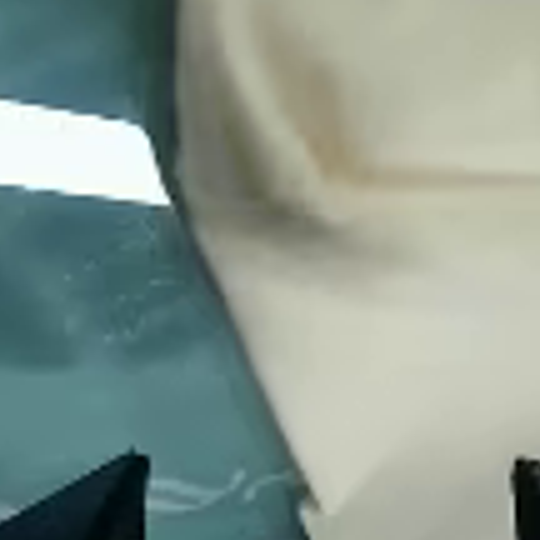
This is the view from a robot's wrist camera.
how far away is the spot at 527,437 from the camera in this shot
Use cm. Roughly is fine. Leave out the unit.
28
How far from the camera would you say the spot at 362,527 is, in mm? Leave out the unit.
275
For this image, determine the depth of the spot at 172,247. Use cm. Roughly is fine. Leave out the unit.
19
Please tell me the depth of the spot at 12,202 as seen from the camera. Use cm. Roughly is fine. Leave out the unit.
17
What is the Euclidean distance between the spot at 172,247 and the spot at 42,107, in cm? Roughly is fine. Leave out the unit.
4
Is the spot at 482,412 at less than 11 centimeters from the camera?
Nope
